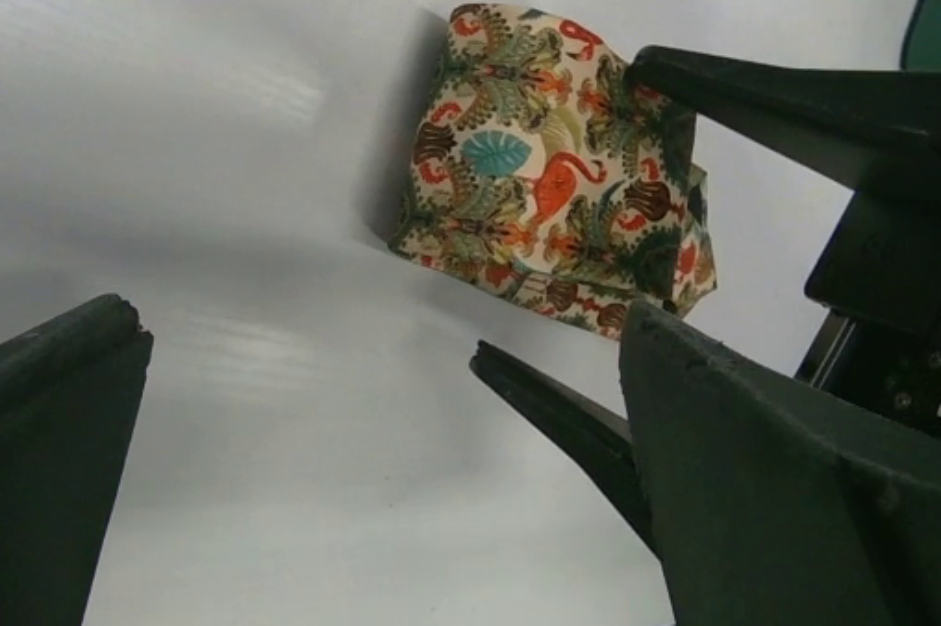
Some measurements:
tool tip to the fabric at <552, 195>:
7.5 cm
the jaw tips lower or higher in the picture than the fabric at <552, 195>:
lower
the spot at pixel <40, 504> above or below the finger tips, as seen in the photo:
below
